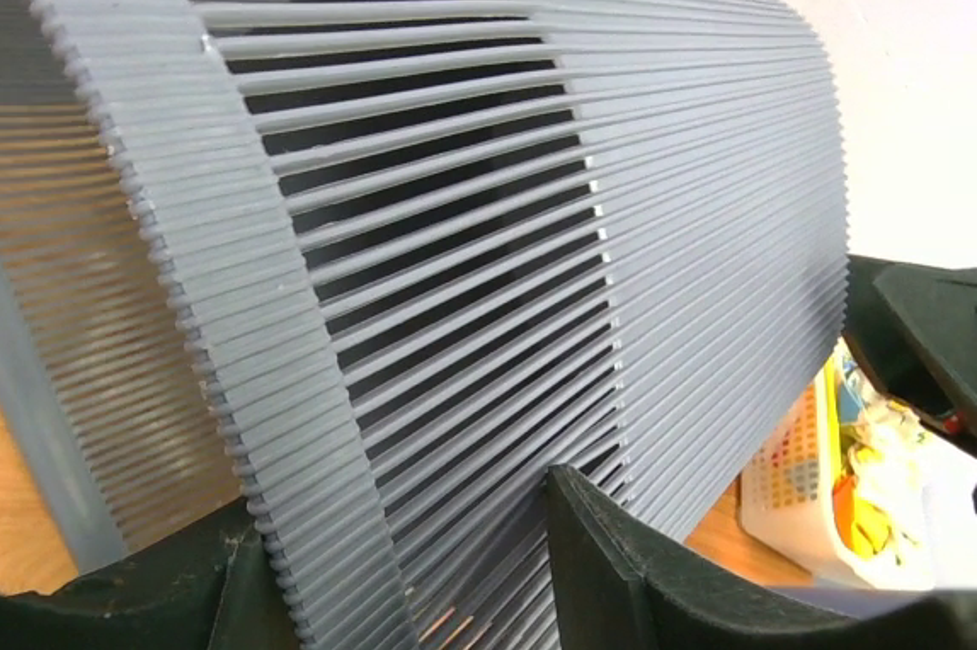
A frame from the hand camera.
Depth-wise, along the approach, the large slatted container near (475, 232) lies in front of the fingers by 0.7 inches.
